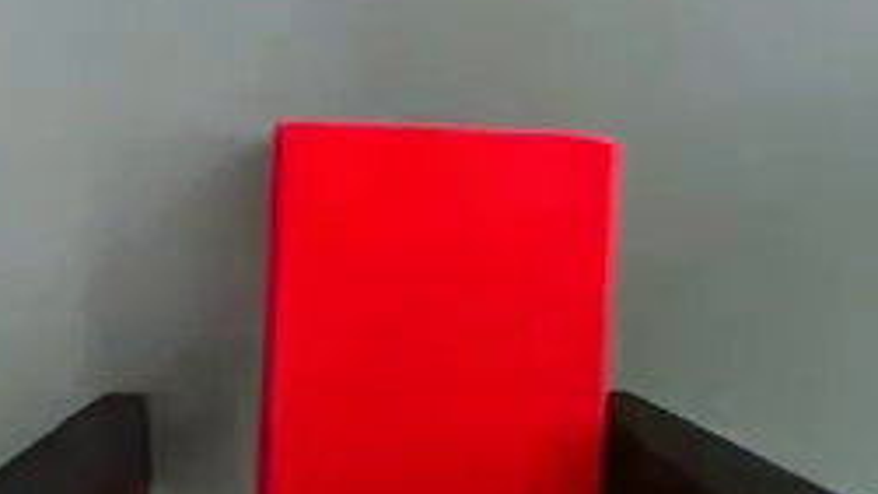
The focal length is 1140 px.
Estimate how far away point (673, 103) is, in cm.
11.3
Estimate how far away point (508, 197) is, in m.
0.091
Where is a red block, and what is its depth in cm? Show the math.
Pixel: (442, 222)
Edge pixels: (265, 468), (597, 483)
Span in the image = √((597 - 265)² + (483 - 468)²) = 332 px
True span ≈ 2.7 cm
Distance from the camera = focal length × true span / span in the image = 1140 × 2.7 / 332 = 9.3 cm
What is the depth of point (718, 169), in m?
0.113
